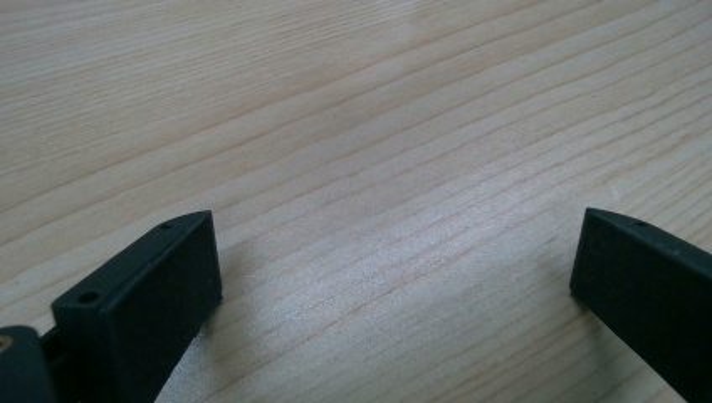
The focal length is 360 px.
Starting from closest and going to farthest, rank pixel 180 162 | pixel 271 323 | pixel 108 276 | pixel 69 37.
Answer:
pixel 108 276 → pixel 271 323 → pixel 180 162 → pixel 69 37

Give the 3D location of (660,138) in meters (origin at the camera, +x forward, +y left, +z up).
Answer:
(0.128, -0.109, 0.022)

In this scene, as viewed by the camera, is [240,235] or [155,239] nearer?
[155,239]

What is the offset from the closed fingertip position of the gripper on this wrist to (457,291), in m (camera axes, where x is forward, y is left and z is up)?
(-0.008, -0.019, -0.019)

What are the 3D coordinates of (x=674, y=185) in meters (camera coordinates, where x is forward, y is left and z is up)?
(0.120, -0.106, 0.005)

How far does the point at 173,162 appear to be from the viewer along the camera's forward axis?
0.395ft

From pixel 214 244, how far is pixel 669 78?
0.175 metres

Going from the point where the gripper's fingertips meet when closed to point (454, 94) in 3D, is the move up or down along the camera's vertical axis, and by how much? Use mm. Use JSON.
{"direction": "up", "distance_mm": 46}

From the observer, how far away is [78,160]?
4.71 inches

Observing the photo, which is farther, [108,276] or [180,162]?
[180,162]

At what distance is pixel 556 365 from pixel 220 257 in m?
0.098

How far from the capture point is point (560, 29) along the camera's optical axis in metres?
0.151

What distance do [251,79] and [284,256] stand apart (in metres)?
0.070

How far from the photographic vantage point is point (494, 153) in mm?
124

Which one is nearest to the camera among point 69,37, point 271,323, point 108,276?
point 108,276

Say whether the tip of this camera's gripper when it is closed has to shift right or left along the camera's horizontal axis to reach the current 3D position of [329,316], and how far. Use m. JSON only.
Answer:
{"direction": "left", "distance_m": 0.017}

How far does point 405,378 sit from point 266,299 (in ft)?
0.141

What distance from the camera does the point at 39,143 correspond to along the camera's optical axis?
12.2 cm

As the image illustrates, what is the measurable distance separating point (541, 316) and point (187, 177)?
0.115 metres

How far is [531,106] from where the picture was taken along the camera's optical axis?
13.3 cm

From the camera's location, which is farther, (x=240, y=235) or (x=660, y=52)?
(x=660, y=52)

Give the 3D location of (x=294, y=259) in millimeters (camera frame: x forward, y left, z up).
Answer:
(107, 18, -17)

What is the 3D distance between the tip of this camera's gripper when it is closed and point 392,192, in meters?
0.011

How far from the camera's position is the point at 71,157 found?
12.0cm

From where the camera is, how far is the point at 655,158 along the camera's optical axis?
125 mm

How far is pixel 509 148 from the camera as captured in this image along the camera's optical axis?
12.5 cm

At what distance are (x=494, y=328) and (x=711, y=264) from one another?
5.0 centimetres
